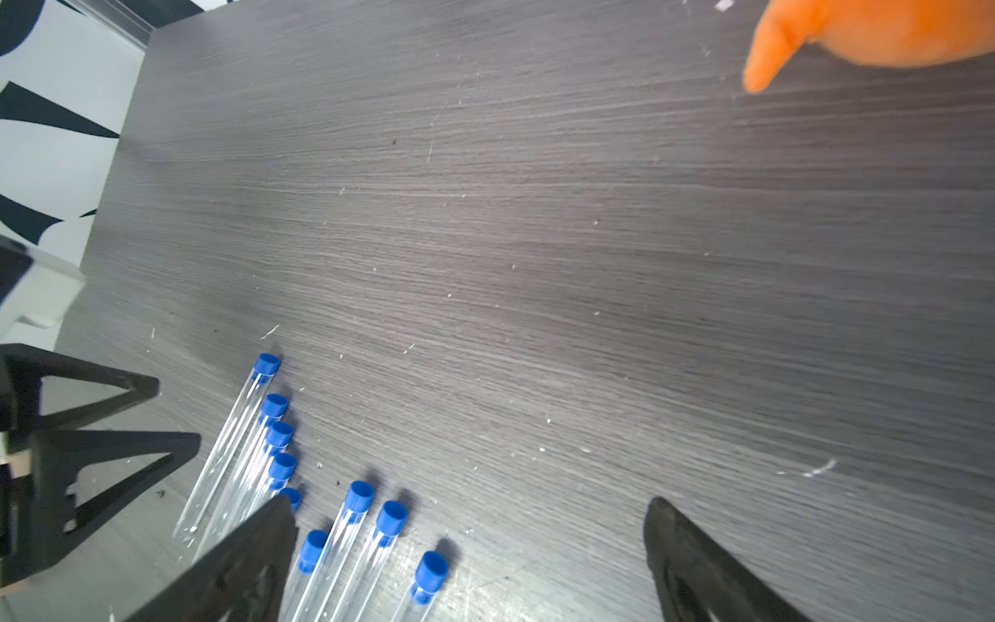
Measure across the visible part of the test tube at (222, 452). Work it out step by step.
True size ~ 17.5 cm
Opposite edges: (179, 539), (271, 355)
Apparent size = sqrt((271 - 179)**2 + (539 - 355)**2) = 206 px
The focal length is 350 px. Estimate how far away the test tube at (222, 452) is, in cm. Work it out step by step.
Distance from the camera = focal length * true size / apparent size = 350 * 17.5 / 206 = 29.7 cm
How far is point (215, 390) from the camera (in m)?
0.319
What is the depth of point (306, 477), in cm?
25.4
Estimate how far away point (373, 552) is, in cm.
21.7
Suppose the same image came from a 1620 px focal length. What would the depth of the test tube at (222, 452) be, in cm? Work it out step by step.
Distance from the camera = focal length * true size / apparent size = 1620 * 17.5 / 206 = 137.6 cm
